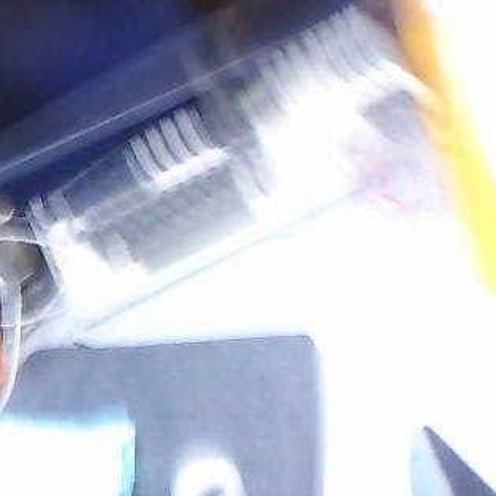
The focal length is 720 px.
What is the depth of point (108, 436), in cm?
49.9
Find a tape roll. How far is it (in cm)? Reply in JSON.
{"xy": [208, 492], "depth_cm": 46.1}
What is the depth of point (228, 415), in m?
0.518
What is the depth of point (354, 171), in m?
0.701
